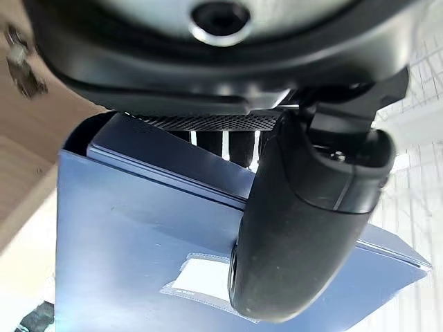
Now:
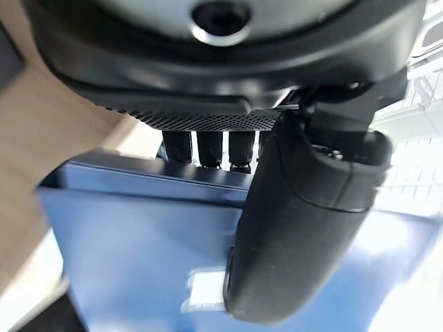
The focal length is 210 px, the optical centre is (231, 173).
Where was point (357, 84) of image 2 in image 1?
on the gripper
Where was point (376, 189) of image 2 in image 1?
on the gripper
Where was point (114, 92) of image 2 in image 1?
on the gripper
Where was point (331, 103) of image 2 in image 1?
on the gripper
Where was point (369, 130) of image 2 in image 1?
on the gripper
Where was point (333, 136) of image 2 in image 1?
on the gripper
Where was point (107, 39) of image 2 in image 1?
on the gripper
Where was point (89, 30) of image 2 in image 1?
on the gripper
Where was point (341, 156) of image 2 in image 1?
on the gripper
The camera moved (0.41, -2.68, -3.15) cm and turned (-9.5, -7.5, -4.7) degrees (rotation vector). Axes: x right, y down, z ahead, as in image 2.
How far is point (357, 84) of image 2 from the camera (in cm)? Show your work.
Match in image 1: it moves with the camera, so can't triangulate
Depth by eye ~ 5.5 cm
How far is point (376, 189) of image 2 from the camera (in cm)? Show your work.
Match in image 1: it moves with the camera, so can't triangulate
Depth by eye ~ 5.7 cm
